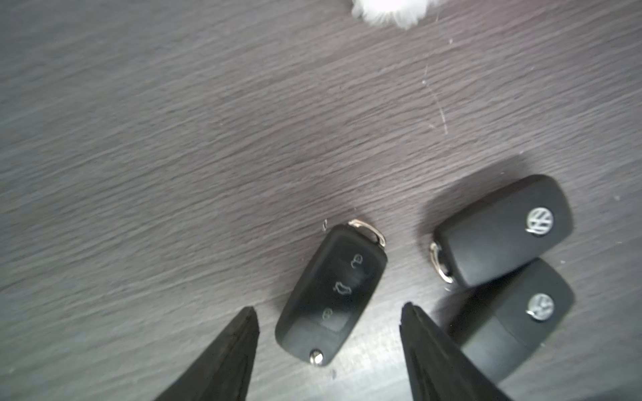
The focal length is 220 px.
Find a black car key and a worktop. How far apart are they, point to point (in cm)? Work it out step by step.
Black car key: pixel (330, 295), depth ≈ 10.2 cm
Worktop: pixel (174, 139), depth ≈ 11.3 cm
Difference in the image plane ≈ 10.4 cm
Depth difference = 11.3 - 10.2 = 1.1 cm
Straight-line distance = √(difference in the image plane² + depth difference²) = √(10.4² + 1.1²) = 10.5 cm
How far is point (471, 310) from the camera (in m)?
0.114
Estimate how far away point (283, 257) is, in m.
0.117
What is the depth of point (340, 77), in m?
0.114
